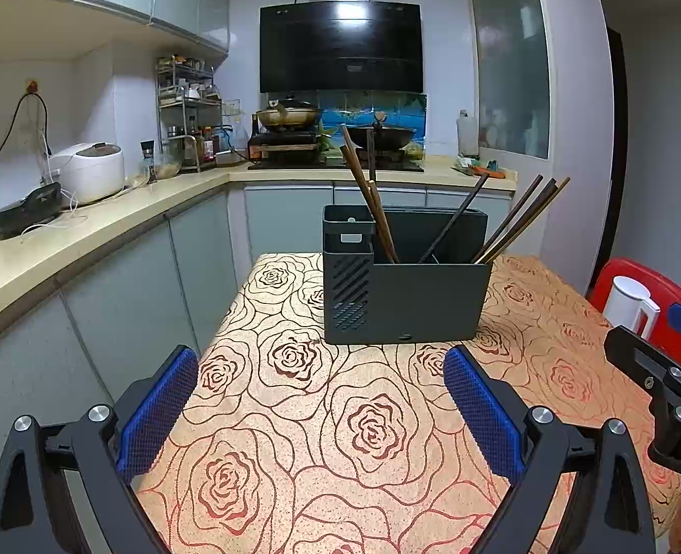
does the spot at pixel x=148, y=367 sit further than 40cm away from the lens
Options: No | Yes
Yes
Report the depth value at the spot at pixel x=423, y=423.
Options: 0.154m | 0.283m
0.283m
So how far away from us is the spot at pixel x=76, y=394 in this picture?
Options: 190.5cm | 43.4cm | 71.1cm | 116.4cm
43.4cm
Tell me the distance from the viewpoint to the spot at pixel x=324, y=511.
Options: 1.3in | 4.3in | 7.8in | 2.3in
7.8in
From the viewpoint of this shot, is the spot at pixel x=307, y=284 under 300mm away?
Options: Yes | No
No
